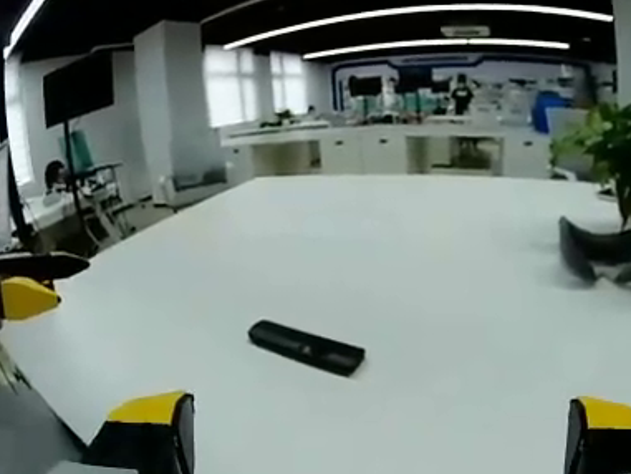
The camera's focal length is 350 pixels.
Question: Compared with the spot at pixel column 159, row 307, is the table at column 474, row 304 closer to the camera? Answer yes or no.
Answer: Yes

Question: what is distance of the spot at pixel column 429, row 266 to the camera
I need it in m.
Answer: 0.550

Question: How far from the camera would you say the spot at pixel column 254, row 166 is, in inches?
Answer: 106.2

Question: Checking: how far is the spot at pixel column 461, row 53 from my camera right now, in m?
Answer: 3.749

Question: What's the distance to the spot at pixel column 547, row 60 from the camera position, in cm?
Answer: 333.8

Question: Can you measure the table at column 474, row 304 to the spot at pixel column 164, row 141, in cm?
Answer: 263.6

